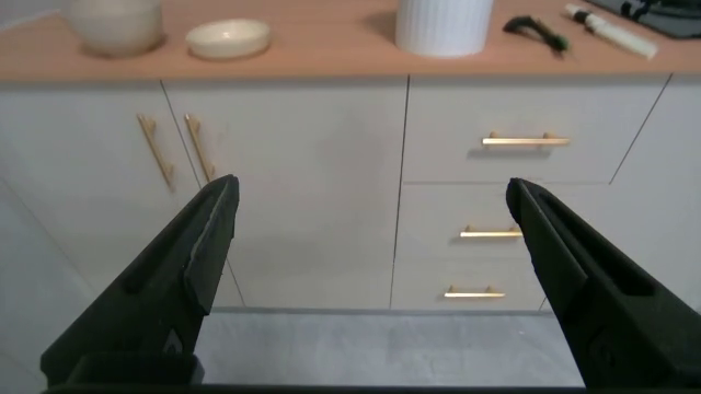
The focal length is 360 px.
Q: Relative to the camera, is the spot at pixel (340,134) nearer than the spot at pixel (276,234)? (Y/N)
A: Y
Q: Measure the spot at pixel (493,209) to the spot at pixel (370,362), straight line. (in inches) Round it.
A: about 20 inches
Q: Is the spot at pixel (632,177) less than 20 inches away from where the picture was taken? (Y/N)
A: N
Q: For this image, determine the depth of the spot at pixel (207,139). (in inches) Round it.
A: about 24 inches
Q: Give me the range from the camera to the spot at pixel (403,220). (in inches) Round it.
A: about 28 inches
